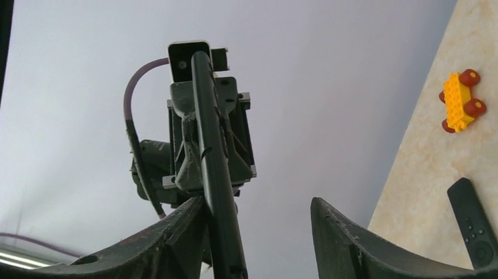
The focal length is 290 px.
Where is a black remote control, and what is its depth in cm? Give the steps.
Position in the image: (481, 243)
Edge pixels: (459, 227), (486, 217)
Apparent size = √((486 − 459)² + (227 − 217)²) = 29 px
Physical size ≈ 3.6 cm
Distance from the camera = focal length × physical size / apparent size = 290 × 3.6 / 29 = 36.0 cm
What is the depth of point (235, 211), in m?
0.130
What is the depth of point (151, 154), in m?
0.325
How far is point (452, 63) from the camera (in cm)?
54.7
